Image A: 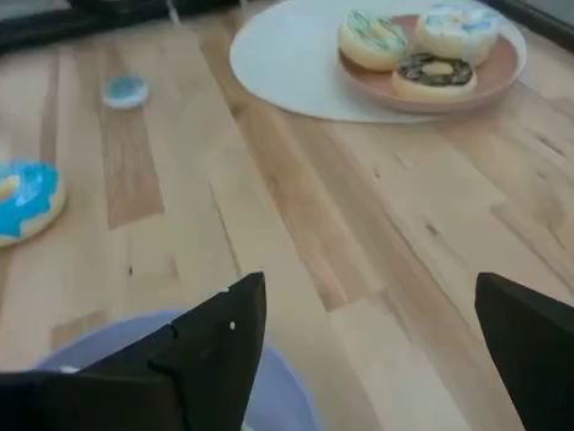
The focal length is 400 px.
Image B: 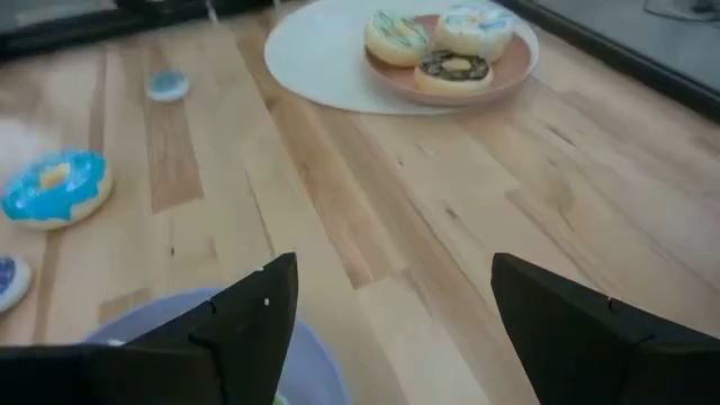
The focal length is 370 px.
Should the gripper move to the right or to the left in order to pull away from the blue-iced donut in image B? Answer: right
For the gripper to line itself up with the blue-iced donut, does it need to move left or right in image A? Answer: left
